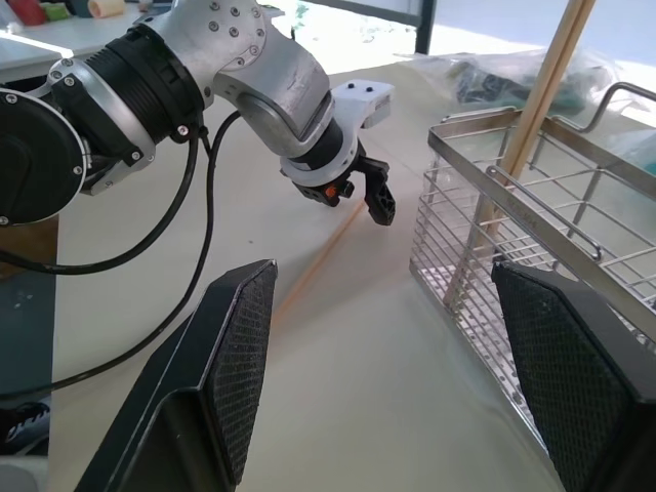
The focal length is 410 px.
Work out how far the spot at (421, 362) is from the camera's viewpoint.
293 mm

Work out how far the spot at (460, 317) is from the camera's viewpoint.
315 mm

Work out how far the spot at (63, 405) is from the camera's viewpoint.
274 mm

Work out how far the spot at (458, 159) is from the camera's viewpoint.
245 mm

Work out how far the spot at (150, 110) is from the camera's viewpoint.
225 mm

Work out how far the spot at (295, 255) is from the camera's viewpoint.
382 mm

